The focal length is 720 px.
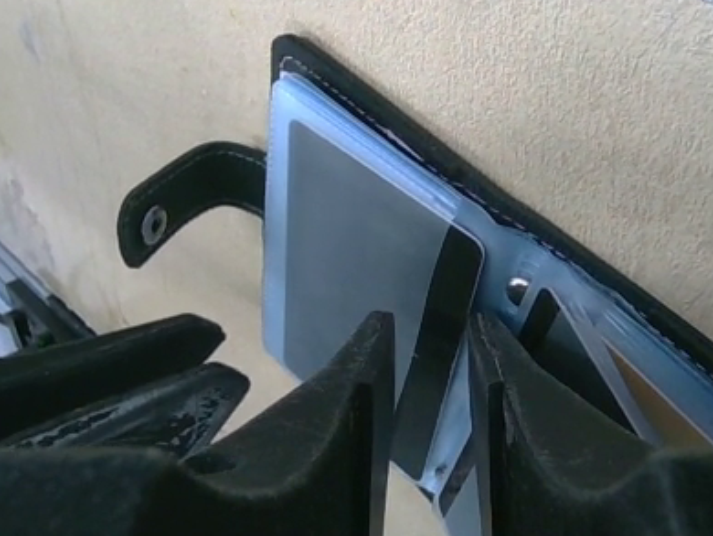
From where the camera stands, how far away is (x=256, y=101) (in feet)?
0.620

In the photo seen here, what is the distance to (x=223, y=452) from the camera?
8.0 centimetres

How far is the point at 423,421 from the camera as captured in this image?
0.576 ft

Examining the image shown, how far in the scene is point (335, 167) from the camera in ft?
0.513

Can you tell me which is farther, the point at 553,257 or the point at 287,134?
the point at 287,134

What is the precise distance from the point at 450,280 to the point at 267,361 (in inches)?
4.99

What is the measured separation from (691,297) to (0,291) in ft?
2.049

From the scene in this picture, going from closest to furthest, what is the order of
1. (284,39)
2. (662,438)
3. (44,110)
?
(662,438) < (284,39) < (44,110)

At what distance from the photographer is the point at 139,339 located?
0.175 metres

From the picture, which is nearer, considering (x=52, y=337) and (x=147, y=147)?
(x=147, y=147)

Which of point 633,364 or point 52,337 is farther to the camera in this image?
point 52,337

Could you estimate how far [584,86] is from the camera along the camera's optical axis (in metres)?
0.109

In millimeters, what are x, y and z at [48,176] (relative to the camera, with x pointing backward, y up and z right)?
(-379, 46, -155)

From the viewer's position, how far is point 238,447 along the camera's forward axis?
8.2 centimetres

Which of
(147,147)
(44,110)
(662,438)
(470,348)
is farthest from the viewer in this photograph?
(44,110)

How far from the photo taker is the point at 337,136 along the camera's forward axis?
151mm

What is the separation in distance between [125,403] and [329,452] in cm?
9.6

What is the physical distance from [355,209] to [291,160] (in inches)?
0.83

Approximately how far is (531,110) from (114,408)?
0.350 ft

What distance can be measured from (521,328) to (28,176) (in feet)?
1.162

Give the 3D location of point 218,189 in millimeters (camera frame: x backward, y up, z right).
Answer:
(-192, 21, -36)

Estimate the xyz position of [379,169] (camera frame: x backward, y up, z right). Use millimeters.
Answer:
(-146, 20, 5)

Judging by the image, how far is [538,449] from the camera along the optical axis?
76 millimetres
